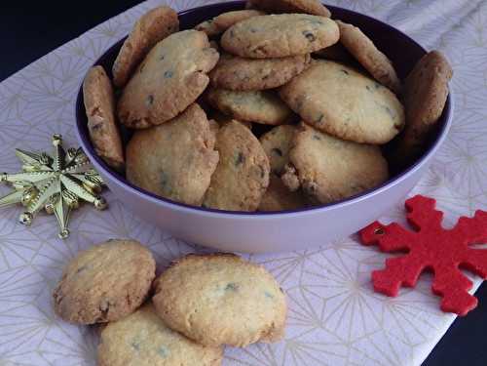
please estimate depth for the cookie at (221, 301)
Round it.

41 centimeters

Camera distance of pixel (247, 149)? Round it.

44 centimeters

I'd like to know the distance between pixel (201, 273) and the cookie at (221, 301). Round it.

2 centimeters

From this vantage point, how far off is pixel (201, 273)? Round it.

43 centimeters

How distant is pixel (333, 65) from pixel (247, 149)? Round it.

8 centimeters

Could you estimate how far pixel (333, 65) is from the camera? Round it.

48 centimeters

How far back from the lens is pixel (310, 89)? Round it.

45 centimeters

